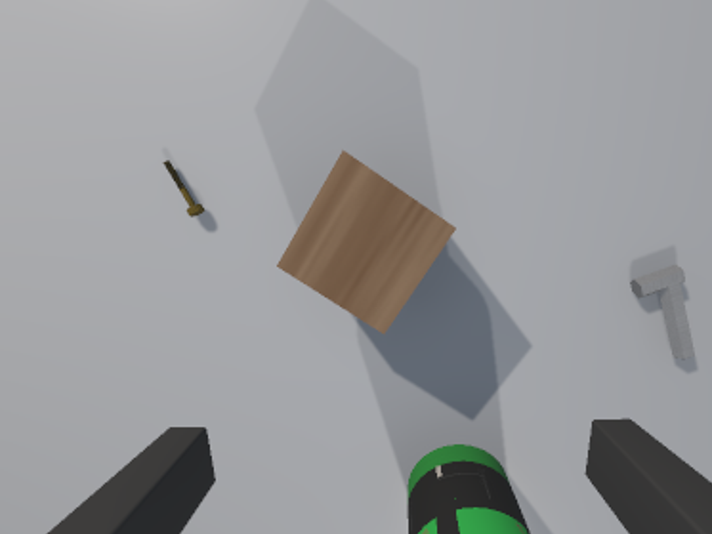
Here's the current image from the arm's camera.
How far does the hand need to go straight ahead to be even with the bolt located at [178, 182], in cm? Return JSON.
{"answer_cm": 10.7}
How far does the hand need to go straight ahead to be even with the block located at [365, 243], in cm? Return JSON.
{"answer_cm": 6.3}
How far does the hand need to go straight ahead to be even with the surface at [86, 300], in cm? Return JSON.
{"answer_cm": 11.2}
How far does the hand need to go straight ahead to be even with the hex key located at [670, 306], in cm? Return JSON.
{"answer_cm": 9.8}
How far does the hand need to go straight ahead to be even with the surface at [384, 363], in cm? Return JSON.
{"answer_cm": 10.9}
